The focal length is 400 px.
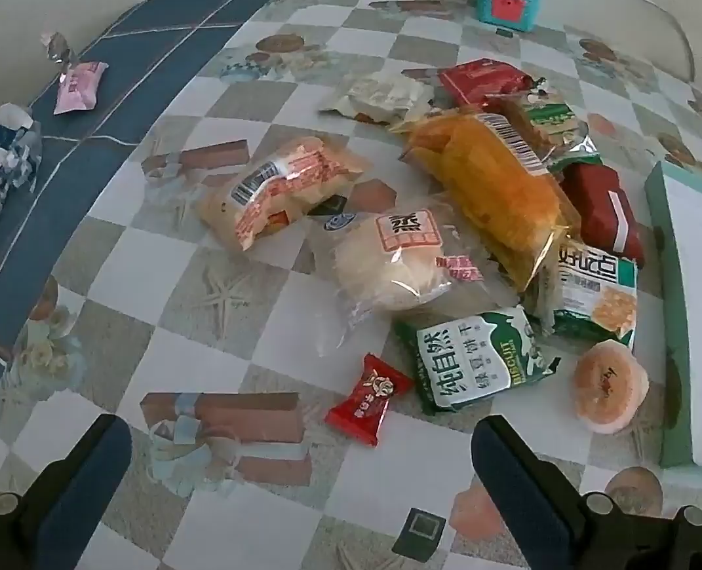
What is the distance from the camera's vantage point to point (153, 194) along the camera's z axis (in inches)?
10.69

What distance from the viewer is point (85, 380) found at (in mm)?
205

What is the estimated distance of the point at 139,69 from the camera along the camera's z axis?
1.213 feet

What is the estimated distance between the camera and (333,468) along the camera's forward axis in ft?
0.603

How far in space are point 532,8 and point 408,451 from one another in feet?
1.530

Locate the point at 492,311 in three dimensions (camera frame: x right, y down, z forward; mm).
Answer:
(71, 13, 194)

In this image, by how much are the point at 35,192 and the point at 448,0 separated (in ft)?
1.722

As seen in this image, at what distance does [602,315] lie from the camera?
191 millimetres

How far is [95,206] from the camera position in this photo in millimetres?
270

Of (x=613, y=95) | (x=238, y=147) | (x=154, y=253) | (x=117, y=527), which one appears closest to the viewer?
(x=117, y=527)

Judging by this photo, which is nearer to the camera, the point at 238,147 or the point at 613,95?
the point at 238,147

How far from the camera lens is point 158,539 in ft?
0.530

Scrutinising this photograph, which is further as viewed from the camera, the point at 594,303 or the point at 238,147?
the point at 238,147

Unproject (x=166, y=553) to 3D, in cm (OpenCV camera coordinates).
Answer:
(-9.1, 13.9, 15.8)

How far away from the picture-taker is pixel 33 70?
2.184ft

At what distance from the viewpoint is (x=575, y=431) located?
0.187 metres

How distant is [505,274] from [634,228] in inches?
4.61

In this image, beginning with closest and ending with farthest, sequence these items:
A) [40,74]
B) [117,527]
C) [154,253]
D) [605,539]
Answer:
[605,539] → [117,527] → [154,253] → [40,74]

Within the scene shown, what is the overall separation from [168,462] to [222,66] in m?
0.360

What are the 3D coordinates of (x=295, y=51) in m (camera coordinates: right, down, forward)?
(-0.048, -0.236, 0.355)

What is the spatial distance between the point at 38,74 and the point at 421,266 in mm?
1072

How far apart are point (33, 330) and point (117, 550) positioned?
16.7 cm

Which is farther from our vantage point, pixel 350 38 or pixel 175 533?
pixel 350 38
